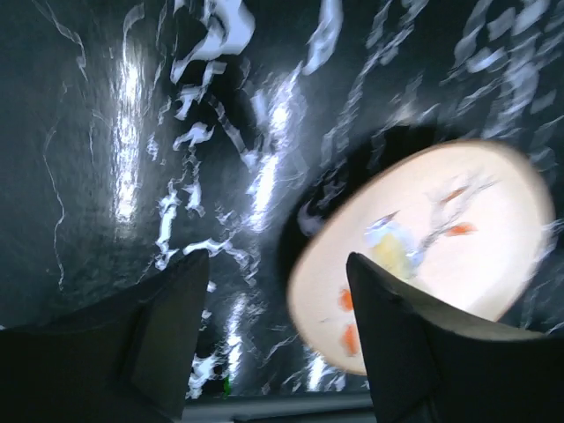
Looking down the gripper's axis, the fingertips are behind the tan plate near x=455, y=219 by 84 millimeters.
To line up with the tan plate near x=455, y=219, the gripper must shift right.
